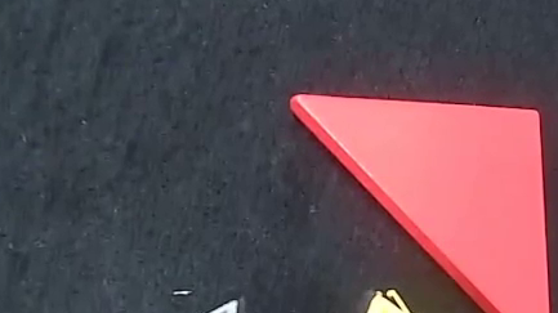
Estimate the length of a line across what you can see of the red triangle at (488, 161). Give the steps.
Physical size: about 5.1 cm
Edge pixels: (412, 236), (539, 113)
Size in pixels = sqrt((539 - 412)^2 + (236 - 113)^2) = 177 px
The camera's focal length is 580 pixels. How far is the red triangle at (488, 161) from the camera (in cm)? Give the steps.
Depth = focal length * physical size / size in pixels = 580 * 5.1 / 177 = 16.7 cm
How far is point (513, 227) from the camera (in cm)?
15.8
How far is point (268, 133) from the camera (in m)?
0.159
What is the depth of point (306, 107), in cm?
15.8
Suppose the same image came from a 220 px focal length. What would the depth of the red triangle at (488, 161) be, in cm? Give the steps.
Depth = focal length * physical size / size in pixels = 220 * 5.1 / 177 = 6.3 cm
